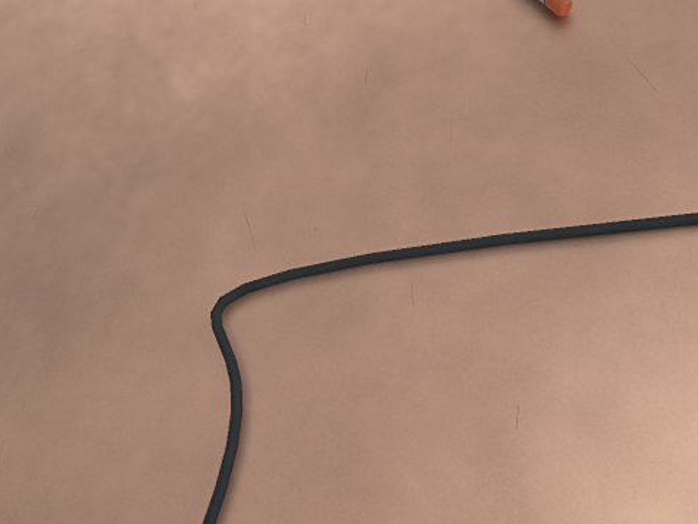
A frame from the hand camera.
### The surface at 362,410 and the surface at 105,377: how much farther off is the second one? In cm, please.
3.2 cm

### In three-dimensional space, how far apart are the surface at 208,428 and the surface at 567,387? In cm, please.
12.0 cm

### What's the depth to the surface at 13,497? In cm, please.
22.3 cm

